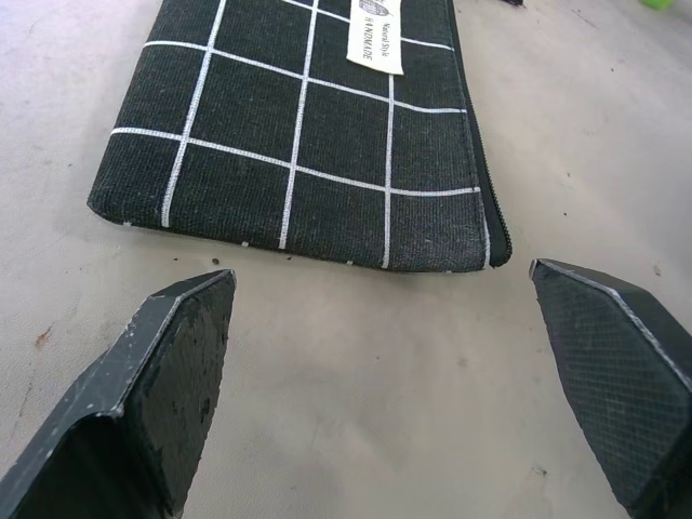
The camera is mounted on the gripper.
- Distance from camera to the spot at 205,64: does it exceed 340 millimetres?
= No
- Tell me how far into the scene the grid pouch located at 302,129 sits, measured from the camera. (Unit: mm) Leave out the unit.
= 150
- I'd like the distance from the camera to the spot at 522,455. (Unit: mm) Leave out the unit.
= 127
